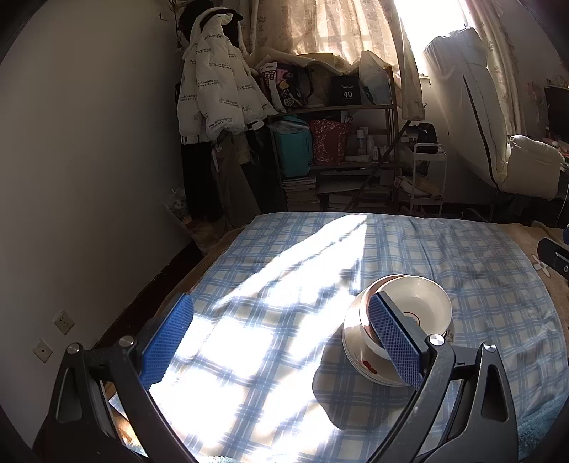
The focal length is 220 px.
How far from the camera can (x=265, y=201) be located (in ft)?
4.330

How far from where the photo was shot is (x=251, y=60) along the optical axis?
0.994m

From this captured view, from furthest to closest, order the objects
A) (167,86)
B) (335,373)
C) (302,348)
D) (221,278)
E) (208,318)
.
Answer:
(167,86)
(221,278)
(208,318)
(302,348)
(335,373)

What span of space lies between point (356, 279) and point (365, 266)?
0.043 m

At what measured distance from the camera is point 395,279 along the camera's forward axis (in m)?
0.283

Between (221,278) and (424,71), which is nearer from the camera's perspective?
(221,278)

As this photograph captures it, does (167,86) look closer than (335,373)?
No

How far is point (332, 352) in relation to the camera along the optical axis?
0.969ft

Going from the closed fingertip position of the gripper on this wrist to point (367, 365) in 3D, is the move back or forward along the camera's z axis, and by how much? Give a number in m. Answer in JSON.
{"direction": "forward", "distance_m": 0.111}

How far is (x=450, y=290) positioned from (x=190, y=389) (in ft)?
1.612

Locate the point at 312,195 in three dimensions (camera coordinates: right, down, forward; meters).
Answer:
(0.174, -0.208, 1.243)

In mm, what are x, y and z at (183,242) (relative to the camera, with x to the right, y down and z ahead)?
(-634, 64, 1319)

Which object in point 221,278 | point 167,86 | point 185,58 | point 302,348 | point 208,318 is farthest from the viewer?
point 167,86

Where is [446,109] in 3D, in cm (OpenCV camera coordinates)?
(88.0, -65.5, 78.7)

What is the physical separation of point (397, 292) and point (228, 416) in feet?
0.978

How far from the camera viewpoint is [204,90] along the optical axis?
727 mm

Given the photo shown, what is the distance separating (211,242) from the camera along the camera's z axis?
126.6 centimetres

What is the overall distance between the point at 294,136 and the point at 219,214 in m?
0.588

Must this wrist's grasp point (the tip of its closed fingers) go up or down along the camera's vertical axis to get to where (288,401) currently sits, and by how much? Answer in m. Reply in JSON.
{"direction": "down", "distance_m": 0.194}

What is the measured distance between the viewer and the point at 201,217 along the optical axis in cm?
117.0

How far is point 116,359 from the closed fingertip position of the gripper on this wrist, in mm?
99

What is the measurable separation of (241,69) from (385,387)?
4.073 ft

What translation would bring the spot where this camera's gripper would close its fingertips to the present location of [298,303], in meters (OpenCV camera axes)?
(0.031, 0.096, 0.255)

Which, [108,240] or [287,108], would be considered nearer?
[108,240]

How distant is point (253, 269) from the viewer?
1.651ft

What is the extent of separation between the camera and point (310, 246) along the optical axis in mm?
536

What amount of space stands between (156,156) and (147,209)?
0.313 meters
